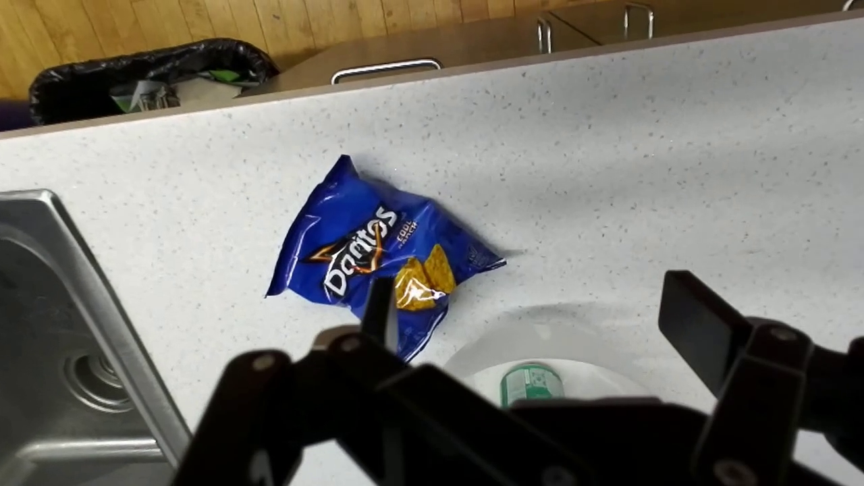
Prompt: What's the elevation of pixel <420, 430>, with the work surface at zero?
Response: approx. 28.5 centimetres

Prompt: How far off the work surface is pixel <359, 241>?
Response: approx. 2.5 centimetres

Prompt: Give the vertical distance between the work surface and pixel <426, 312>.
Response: approx. 4.1 centimetres

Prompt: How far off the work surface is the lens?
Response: approx. 34.4 centimetres

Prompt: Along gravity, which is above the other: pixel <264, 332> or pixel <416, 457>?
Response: pixel <416, 457>

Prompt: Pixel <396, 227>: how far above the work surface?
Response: approx. 2.6 centimetres

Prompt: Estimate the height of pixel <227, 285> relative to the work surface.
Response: approx. 0.0 centimetres

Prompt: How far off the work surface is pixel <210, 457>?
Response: approx. 29.3 centimetres

